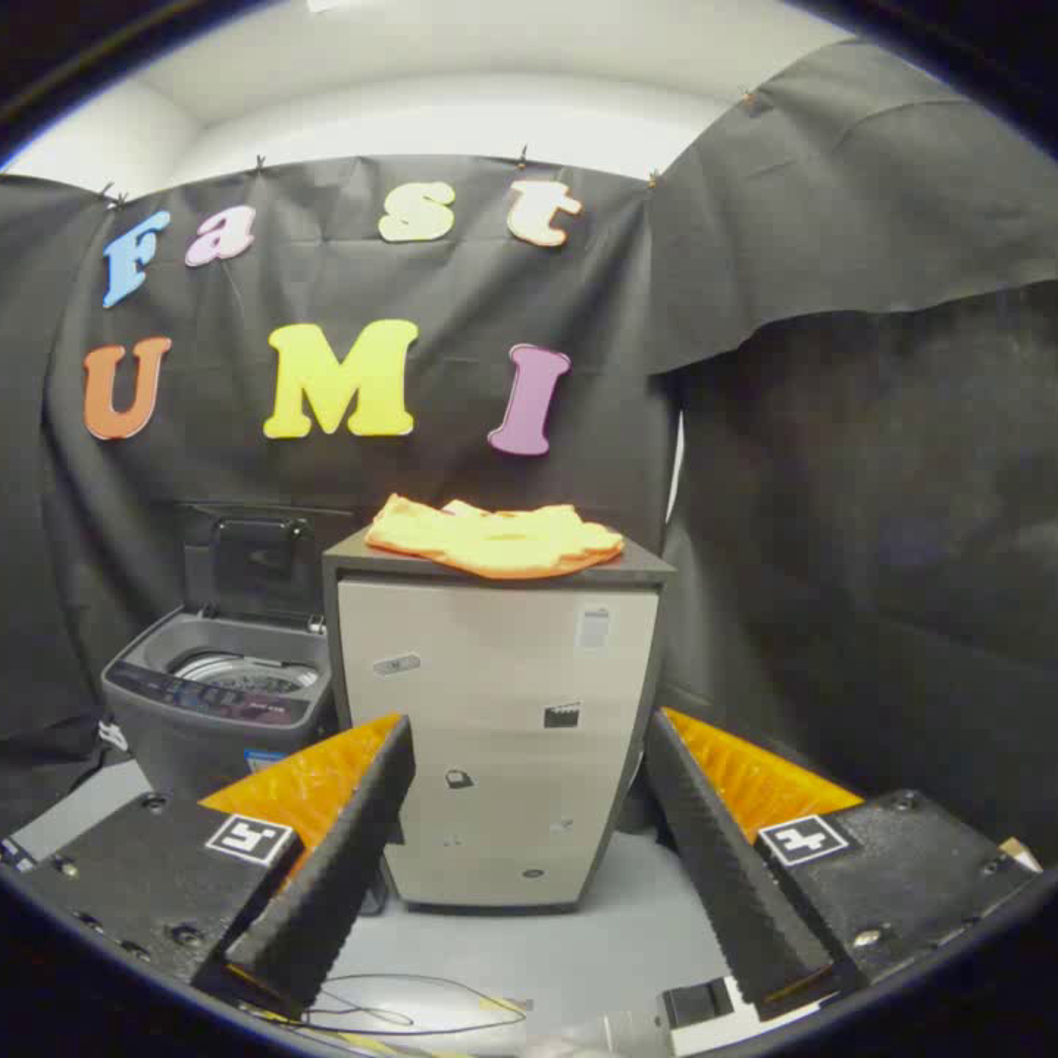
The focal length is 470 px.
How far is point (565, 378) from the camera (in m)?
1.093
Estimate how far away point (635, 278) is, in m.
1.038
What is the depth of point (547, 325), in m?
1.048
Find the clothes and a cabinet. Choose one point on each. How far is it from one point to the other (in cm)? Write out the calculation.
Clothes: at (494, 538), depth ≈ 54.2 cm
Cabinet: at (497, 735), depth ≈ 54.6 cm
Offset across the image ≈ 28.5 cm
Depth offset = 54.6 - 54.2 = 0.4 cm
Distance = √(offset across the image² + depth offset²) = √(28.5² + 0.4²) = 28.5 cm
